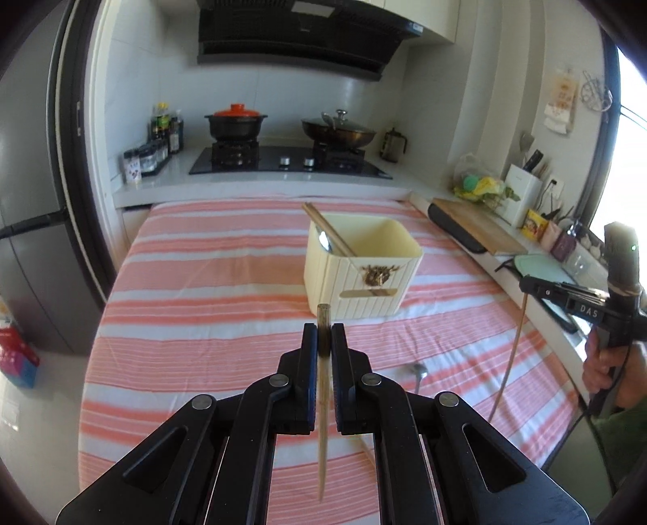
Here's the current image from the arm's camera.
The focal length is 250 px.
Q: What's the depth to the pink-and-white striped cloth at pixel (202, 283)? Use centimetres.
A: 40.6
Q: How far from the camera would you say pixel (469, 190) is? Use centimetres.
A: 87.5
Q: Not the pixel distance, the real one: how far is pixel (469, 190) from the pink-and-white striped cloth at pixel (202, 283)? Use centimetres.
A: 101.1
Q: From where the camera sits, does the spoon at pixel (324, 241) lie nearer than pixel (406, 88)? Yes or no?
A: Yes
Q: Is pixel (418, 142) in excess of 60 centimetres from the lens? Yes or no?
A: Yes
